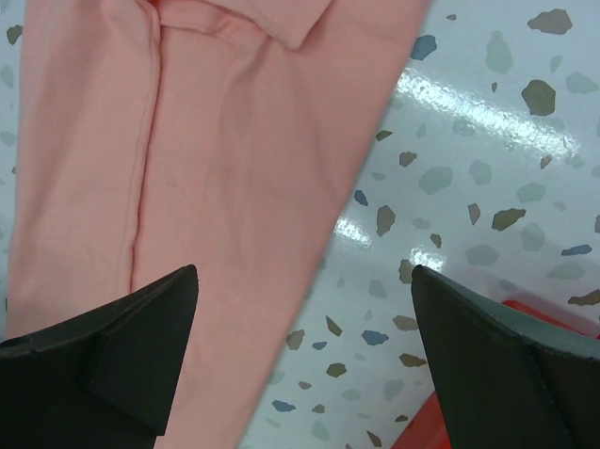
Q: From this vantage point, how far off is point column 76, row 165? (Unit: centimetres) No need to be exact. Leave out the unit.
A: 28
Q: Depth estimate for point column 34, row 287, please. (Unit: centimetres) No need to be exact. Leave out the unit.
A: 33
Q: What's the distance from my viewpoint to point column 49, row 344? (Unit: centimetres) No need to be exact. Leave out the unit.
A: 7
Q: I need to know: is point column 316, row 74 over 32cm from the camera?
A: no
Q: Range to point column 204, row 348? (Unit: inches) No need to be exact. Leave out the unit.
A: 12
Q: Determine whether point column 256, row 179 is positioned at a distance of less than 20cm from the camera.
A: no
